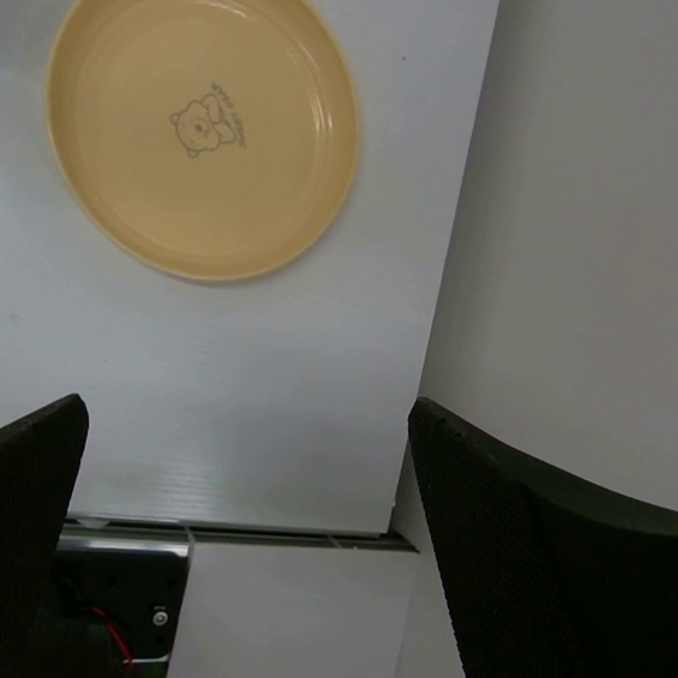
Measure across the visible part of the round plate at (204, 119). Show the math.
Actual span ≈ 19.8 cm
Opposite edges: (52, 139), (358, 139)
Span in the image = 358 − 52 = 306 px
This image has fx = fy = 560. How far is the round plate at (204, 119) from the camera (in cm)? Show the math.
Distance from the camera = focal length × actual span ÷ span in the image = 560 × 19.8 ÷ 306 = 36.2 cm
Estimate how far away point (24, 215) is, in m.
0.332
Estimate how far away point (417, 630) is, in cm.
44.1
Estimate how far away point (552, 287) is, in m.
0.382
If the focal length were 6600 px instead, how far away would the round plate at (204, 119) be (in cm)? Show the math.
Distance from the camera = focal length × actual span ÷ span in the image = 6600 × 19.8 ÷ 306 = 427.1 cm
